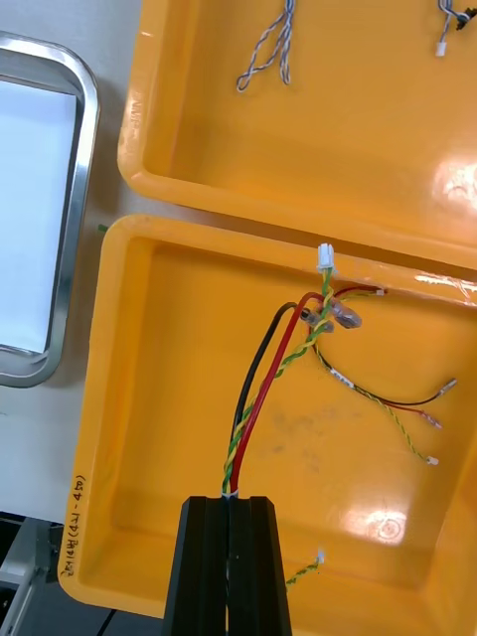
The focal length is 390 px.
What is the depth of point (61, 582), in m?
0.305
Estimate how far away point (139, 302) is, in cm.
32.2
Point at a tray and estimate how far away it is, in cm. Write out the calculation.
Location: (85, 109)
Opposite edges: (49, 44), (49, 377)
Apparent span = 377 - 44 = 333 px
Real span ≈ 24.0 cm
Depth = focal length · real span / apparent span = 390 · 24.0 / 333 = 28.1 cm
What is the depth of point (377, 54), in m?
0.283
